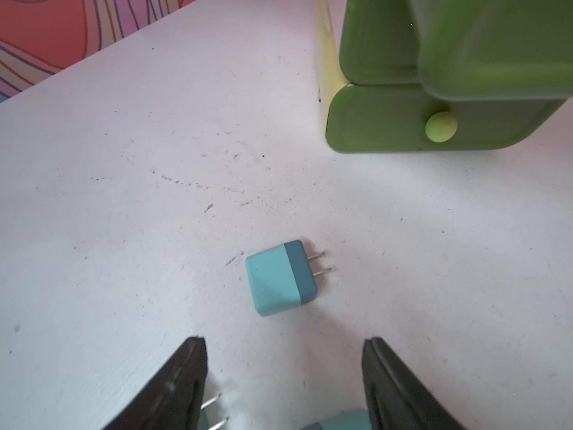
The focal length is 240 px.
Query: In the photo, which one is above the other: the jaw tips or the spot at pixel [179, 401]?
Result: the jaw tips
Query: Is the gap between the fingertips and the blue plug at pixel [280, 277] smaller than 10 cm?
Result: yes
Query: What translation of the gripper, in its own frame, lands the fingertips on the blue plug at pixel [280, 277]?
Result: left 0.8 cm, down 2.9 cm, forward 7.5 cm
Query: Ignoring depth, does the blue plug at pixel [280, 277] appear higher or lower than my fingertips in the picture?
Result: higher
